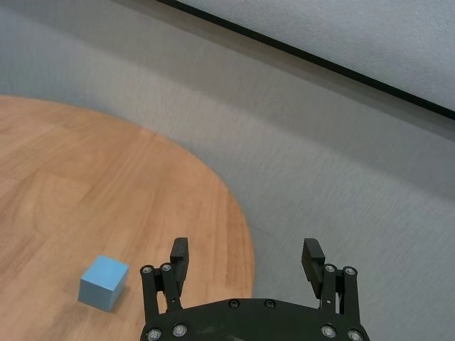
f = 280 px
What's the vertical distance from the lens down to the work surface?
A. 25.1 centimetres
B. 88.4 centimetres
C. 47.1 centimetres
A.
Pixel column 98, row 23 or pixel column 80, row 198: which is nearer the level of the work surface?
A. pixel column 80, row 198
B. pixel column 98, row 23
A.
